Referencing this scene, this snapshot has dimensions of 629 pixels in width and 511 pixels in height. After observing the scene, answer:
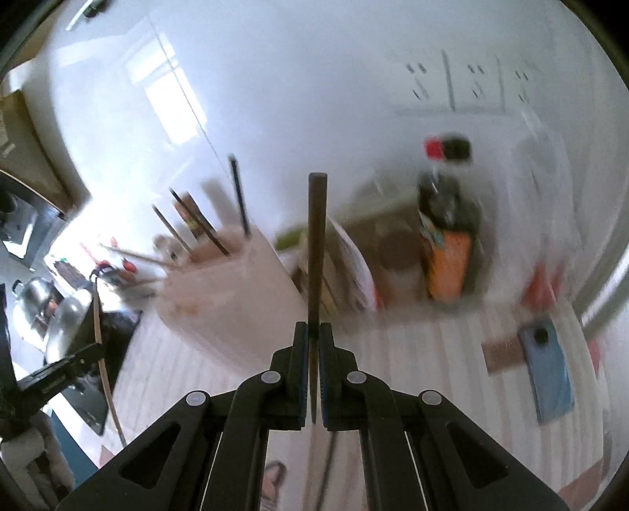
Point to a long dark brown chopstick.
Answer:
(316, 244)

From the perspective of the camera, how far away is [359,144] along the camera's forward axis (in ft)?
0.97

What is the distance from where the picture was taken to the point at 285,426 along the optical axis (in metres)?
0.06

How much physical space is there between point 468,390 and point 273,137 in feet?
1.40

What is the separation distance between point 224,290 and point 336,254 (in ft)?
0.56

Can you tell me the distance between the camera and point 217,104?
257 mm

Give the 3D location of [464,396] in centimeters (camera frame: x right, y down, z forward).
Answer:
(19.1, 16.5, 23.4)

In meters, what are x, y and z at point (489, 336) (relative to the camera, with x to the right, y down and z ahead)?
(0.250, 0.099, 0.272)

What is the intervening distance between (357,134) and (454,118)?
14.2 centimetres

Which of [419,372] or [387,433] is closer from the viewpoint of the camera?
[387,433]

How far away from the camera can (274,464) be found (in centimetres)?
24.3

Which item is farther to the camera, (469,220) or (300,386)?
(469,220)

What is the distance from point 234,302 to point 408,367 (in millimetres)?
240

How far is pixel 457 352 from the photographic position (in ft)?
0.91

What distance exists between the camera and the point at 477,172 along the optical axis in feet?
0.73

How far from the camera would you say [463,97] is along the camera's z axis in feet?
0.71

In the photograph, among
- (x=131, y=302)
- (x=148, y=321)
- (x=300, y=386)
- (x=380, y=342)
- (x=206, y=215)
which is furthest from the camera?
(x=131, y=302)

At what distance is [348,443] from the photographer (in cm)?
24.3
